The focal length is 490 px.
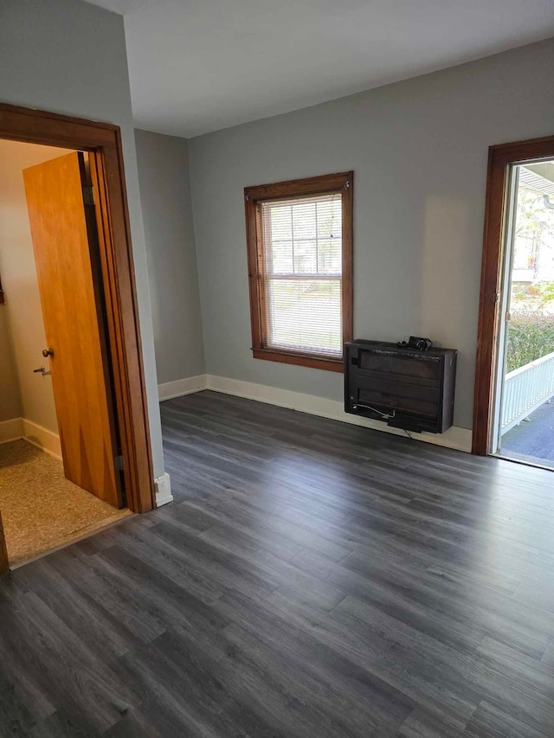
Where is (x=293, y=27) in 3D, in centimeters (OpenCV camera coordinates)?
(9, -186, 268)

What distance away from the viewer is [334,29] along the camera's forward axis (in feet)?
8.94

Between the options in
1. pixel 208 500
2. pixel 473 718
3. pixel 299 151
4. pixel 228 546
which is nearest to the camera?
pixel 473 718

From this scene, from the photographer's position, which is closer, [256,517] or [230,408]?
[256,517]

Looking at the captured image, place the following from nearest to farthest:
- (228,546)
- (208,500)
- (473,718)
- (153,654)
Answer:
(473,718), (153,654), (228,546), (208,500)

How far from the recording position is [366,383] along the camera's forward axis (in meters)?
3.96

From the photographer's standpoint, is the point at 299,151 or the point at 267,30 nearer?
the point at 267,30

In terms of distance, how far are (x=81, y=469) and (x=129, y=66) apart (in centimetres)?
263

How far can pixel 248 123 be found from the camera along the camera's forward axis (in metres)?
4.59

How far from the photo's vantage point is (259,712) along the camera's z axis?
5.30ft

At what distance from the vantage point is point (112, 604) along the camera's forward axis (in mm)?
2160

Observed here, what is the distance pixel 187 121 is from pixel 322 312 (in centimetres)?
213

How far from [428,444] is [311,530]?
1584mm

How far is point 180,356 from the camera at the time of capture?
5.41 metres

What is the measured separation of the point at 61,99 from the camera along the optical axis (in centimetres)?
230

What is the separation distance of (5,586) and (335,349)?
3.06 meters

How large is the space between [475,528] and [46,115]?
2.97m

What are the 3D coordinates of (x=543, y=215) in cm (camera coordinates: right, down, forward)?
(203, -117, 376)

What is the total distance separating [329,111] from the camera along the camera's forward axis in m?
4.02

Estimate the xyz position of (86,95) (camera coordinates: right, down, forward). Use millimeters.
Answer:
(-928, -1330, 2393)

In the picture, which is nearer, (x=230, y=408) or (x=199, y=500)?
(x=199, y=500)

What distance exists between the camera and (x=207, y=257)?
209 inches

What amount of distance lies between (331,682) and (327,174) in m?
3.64
